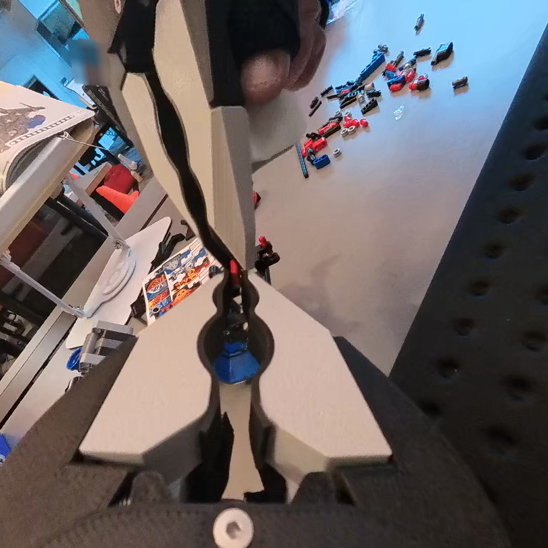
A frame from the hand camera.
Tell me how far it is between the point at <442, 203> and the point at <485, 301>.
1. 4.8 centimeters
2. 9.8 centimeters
2
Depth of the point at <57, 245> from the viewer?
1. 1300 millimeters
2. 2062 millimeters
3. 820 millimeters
1
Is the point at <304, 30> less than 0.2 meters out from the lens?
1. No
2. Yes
2
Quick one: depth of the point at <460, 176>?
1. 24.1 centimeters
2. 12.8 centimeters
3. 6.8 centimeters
1
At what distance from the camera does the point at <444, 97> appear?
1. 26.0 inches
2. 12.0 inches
2
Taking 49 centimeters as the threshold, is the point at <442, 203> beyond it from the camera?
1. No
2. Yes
1
